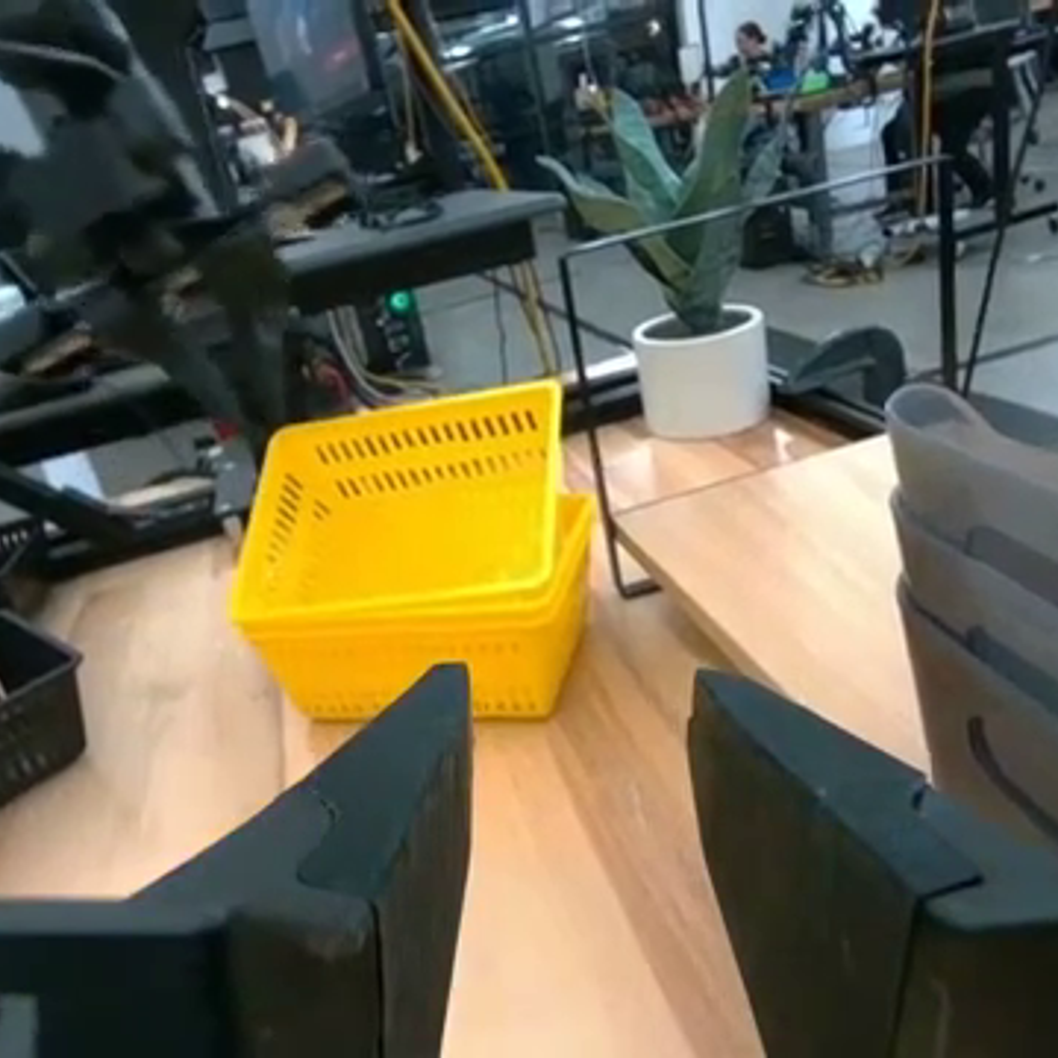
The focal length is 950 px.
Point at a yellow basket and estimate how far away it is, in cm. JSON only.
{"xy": [401, 527], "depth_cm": 49.8}
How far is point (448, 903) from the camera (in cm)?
8.6
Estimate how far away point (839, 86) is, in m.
3.661
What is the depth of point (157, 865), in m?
0.385
